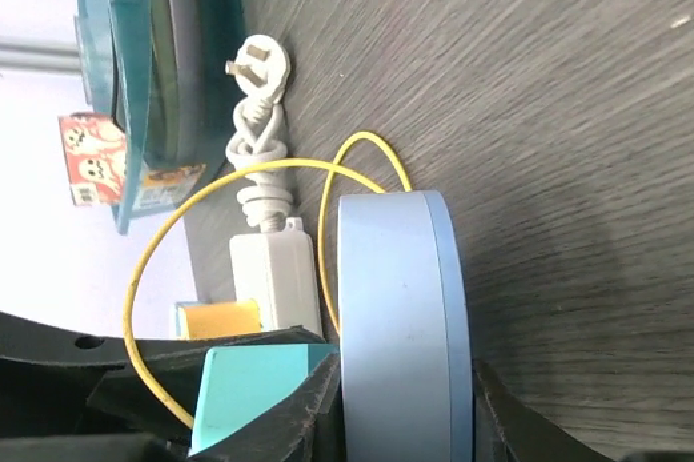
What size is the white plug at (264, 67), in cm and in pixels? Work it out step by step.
True size ≈ 3.4 cm
Edge pixels: (242, 90), (284, 49)
Size in pixels = √((284 - 242)² + (90 - 49)²) = 59 px
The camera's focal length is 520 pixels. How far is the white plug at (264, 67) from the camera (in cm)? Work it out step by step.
Depth = focal length · true size / size in pixels = 520 · 3.4 / 59 = 30.0 cm
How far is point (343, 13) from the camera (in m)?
0.242
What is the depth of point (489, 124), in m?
0.170
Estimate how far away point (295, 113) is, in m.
0.308
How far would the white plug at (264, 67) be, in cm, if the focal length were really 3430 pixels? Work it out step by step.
Depth = focal length · true size / size in pixels = 3430 · 3.4 / 59 = 197.7 cm
